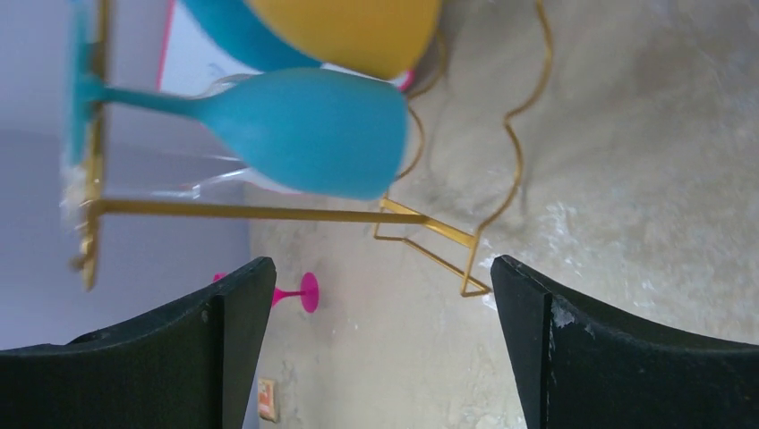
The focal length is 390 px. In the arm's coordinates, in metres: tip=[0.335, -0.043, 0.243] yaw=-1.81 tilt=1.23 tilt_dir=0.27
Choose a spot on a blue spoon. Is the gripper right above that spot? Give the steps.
Blue spoon: at (311, 122)
Spot straight below the gripper: (643, 254)
Offset right in the image ≈ -0.070 m
Offset up in the image ≈ 0.073 m
Image right, in the arm's axes = (cos(yaw), sin(yaw)) = (cos(-1.81), sin(-1.81)) = (-0.237, -0.972)
Image up, in the arm's axes = (-sin(yaw), cos(yaw)) = (0.972, -0.237)
Move = offset right × image right + offset up × image up = -0.070 × (-0.237, -0.972) + 0.073 × (0.972, -0.237) = (0.088, 0.051) m
Goal = tip + move = (0.335, -0.043) + (0.088, 0.051) = (0.423, 0.008) m
Distance to move = √(0.088² + 0.051²) = 0.102 m
Lined up (within 0.02 m)? 0.102 ≥ 0.02, so no
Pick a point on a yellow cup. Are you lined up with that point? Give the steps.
Yellow cup: at (367, 36)
Spot straight below the gripper: (643, 254)
Offset right in the image ≈ -0.050 m
Offset up in the image ≈ 0.123 m
Image right, in the arm's axes = (cos(yaw), sin(yaw)) = (cos(-1.81), sin(-1.81)) = (-0.237, -0.972)
Image up, in the arm's axes = (-sin(yaw), cos(yaw)) = (0.972, -0.237)
Move = offset right × image right + offset up × image up = -0.050 × (-0.237, -0.972) + 0.123 × (0.972, -0.237) = (0.131, 0.019) m
Goal = tip + move = (0.335, -0.043) + (0.131, 0.019) = (0.466, -0.024) m
Distance to move = √(0.131² + 0.019²) = 0.132 m
Lined up (within 0.02 m)? 0.132 ≥ 0.02, so no
